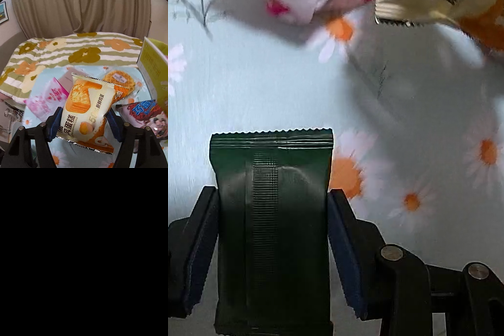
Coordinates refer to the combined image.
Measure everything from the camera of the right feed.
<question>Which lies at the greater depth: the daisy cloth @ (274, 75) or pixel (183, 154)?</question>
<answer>daisy cloth @ (274, 75)</answer>
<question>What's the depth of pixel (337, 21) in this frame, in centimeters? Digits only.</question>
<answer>19.9</answer>
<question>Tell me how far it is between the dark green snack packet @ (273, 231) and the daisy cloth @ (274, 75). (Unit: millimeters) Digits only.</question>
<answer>107</answer>
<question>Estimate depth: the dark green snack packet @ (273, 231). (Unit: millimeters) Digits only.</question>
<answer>108</answer>
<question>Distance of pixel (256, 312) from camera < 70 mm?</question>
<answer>No.</answer>
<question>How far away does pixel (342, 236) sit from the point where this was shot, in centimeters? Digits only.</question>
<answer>9.2</answer>
